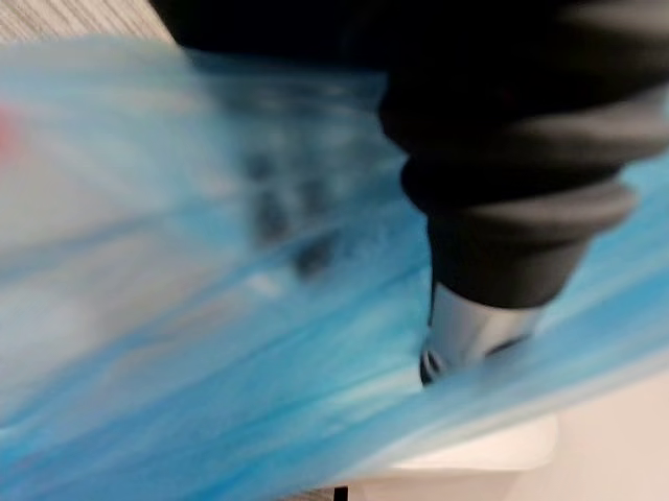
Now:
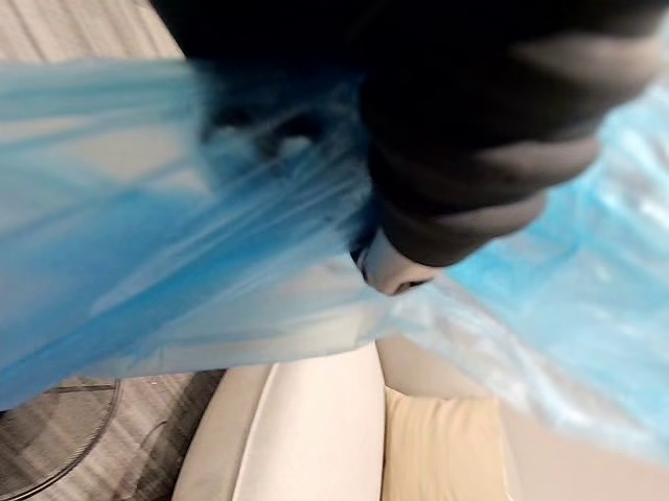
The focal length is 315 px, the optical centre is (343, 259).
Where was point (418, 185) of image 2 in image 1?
on the gripper
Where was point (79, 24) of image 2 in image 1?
out of view
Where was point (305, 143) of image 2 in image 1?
moved
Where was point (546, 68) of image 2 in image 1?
on the gripper
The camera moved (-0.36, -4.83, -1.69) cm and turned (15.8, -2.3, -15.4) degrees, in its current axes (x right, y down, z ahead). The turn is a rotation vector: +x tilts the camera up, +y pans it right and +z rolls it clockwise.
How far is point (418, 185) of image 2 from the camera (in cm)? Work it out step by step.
In image 1: it moves with the camera, so can't triangulate
Estimated depth: about 6.7 cm
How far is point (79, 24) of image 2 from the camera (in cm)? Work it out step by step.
In image 1: out of view, so can't triangulate
Estimated depth: about 70.2 cm
